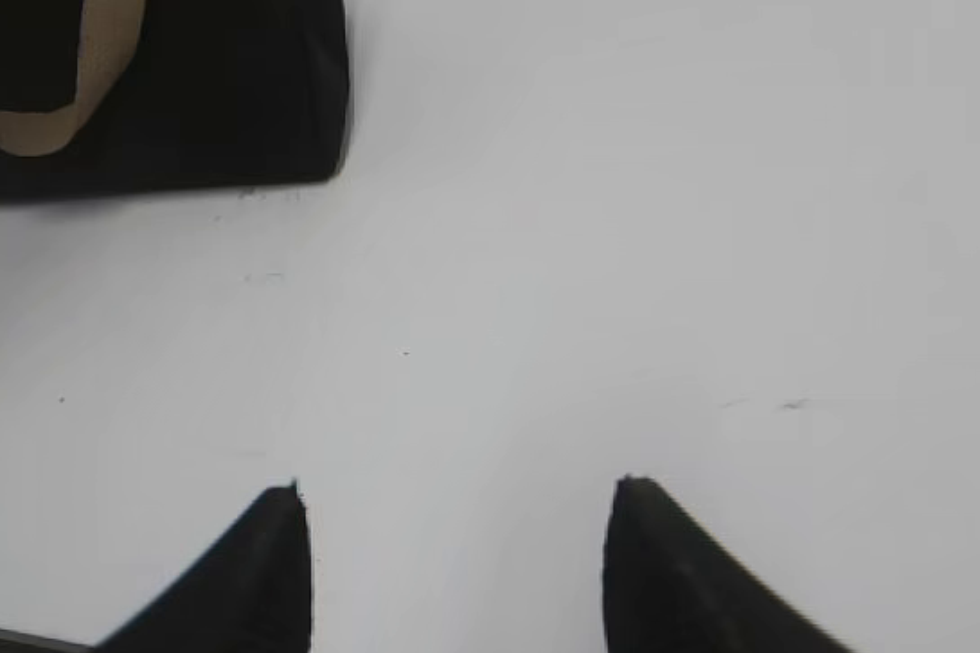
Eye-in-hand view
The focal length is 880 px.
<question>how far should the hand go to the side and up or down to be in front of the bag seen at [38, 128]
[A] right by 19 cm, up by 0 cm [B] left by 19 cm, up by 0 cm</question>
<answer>B</answer>
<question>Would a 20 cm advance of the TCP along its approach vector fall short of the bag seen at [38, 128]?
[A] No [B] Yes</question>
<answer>B</answer>
